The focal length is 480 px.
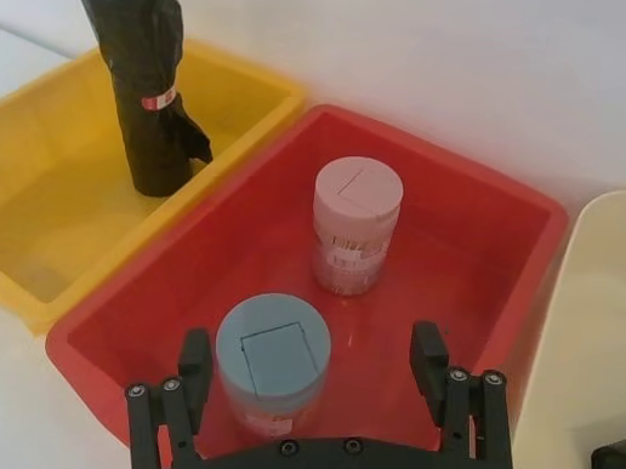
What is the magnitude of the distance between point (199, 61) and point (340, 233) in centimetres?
21.1

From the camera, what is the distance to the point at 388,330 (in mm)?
307

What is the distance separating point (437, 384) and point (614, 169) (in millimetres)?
227

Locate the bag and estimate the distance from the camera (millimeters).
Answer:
(138, 81), 288 millimeters

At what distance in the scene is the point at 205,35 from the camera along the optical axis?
398mm

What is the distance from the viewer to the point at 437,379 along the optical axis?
0.154 meters

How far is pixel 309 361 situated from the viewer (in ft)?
0.653

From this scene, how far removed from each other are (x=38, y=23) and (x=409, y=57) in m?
0.426

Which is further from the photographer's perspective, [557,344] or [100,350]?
[557,344]

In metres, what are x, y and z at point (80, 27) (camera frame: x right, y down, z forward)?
(-0.238, -0.213, 0.475)

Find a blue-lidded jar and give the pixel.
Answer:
(272, 360)

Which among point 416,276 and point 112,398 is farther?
point 416,276

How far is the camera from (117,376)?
0.857 feet

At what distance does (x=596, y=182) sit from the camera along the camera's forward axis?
31.3cm

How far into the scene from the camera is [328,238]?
28.0 centimetres

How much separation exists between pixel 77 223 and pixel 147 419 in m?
0.257

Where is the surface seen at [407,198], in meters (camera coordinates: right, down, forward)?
(0.067, -0.026, 0.346)

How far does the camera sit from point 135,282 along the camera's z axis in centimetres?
24.2

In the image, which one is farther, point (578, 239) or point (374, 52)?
point (374, 52)
